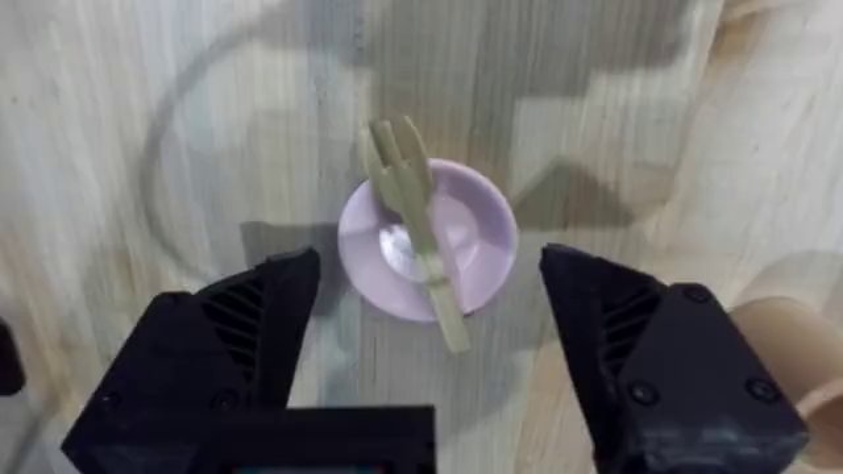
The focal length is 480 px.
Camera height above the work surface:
206 millimeters.
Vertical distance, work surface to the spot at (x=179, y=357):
127 millimeters.
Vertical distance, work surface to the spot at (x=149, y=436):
145 millimeters.
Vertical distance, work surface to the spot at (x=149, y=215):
0 millimeters.
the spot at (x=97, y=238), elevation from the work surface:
0 millimeters.
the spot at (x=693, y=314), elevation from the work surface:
116 millimeters.
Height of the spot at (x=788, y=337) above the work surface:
29 millimeters.
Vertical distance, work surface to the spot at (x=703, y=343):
125 millimeters.
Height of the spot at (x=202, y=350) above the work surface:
125 millimeters.
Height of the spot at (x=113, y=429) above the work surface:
144 millimeters.
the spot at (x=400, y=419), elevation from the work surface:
144 millimeters.
